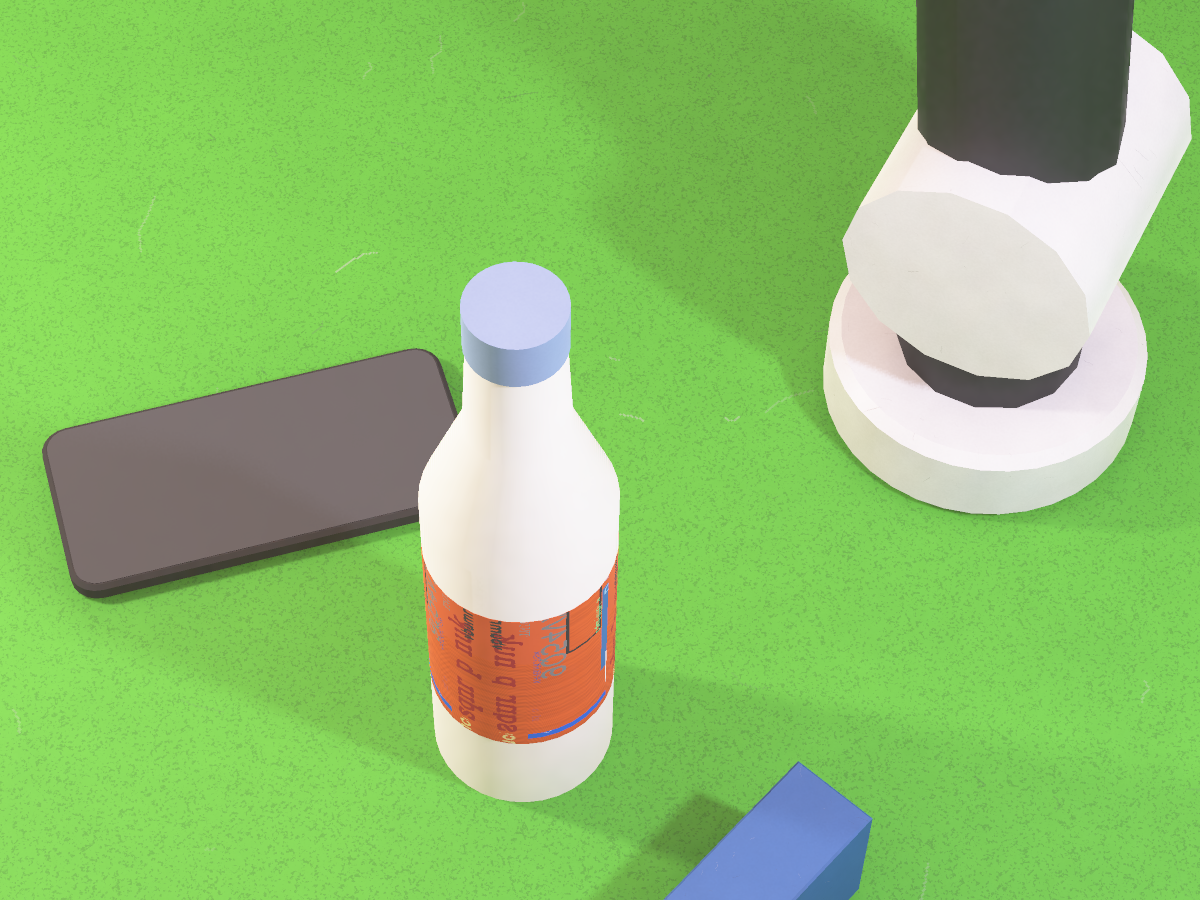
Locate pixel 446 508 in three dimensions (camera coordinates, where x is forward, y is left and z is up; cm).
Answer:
(83.0, 4.5, -1.7)

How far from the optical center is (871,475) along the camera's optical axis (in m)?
1.023

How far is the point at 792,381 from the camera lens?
1.046 meters

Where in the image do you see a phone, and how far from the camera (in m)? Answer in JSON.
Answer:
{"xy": [246, 472], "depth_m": 1.010}

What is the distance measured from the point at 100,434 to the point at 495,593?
0.774 feet

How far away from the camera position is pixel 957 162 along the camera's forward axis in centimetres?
90.3

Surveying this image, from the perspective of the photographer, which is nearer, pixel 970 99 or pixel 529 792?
pixel 970 99

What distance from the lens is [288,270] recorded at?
3.517 ft

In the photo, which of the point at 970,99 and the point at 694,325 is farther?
the point at 694,325

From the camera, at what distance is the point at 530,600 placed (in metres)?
0.842

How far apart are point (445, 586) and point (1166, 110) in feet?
0.951

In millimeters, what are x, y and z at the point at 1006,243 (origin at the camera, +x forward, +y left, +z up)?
(900, -128, 65)

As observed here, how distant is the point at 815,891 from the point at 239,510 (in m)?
0.252

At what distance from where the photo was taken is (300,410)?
1026 millimetres

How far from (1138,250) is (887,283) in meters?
0.178

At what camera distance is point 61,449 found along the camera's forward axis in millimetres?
1015

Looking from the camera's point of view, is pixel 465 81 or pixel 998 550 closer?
pixel 998 550

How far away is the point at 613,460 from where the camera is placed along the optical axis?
102.5 cm
